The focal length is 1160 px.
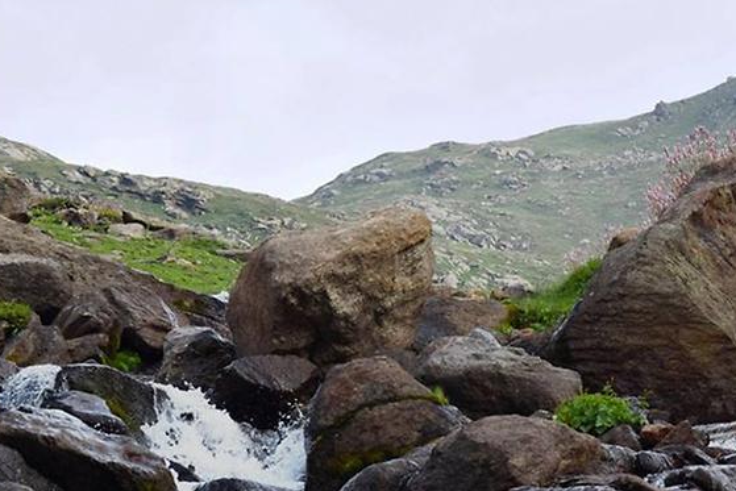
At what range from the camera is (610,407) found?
18.8 meters

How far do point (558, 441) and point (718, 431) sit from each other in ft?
18.4

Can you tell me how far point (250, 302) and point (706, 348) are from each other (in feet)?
31.0

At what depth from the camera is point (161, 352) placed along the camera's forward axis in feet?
89.6

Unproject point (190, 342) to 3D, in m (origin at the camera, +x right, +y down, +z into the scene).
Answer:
(-3.81, 2.09, 25.11)

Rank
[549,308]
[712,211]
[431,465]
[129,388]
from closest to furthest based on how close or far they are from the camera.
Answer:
[431,465], [129,388], [712,211], [549,308]

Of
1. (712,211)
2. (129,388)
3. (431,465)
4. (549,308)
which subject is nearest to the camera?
(431,465)

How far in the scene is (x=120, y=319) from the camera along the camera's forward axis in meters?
27.1

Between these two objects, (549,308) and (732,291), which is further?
(549,308)

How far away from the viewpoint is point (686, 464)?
16247mm

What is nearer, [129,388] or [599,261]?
[129,388]

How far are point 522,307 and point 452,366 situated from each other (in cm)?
1040

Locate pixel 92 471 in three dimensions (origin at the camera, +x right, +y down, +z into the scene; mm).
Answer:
(-3537, 2915, 15080)

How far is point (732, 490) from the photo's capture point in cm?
1446

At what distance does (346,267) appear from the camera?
2443 centimetres

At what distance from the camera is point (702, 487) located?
14.6m

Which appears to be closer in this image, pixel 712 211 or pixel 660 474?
pixel 660 474

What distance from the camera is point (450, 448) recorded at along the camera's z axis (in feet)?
49.3

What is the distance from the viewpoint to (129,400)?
20884mm

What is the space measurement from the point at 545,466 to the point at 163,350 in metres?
13.3

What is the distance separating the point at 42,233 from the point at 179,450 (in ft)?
45.8

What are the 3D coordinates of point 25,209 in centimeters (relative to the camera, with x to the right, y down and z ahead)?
(-1265, -131, 4354)

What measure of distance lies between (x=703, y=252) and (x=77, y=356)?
13.3 meters
